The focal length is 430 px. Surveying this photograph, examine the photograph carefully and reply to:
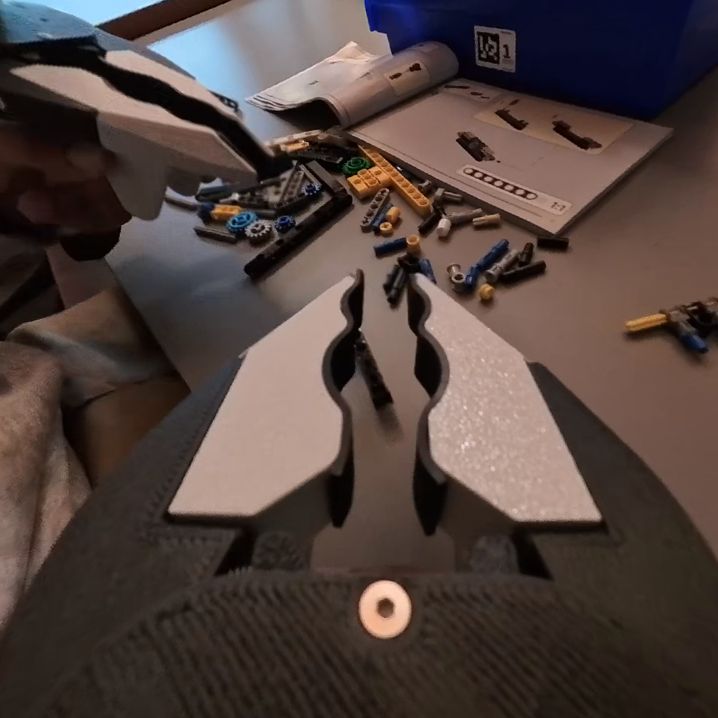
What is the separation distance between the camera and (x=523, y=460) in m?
0.07

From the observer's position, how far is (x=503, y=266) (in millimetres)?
213

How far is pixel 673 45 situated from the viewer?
0.719ft

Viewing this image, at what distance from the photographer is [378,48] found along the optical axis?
17.19 inches

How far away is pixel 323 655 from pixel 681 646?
4.2 cm

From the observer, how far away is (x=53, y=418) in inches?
8.48

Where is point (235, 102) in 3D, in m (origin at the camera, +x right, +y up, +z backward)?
(-0.122, 0.264, -0.417)

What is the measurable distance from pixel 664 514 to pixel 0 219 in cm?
33.2

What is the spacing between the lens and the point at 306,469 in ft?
0.24

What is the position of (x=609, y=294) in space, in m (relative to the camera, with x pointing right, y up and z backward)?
(0.122, 0.032, -0.194)

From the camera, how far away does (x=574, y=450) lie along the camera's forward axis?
7.3 centimetres

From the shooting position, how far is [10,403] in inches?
8.10

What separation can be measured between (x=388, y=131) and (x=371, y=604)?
12.89 inches

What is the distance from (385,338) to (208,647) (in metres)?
0.17

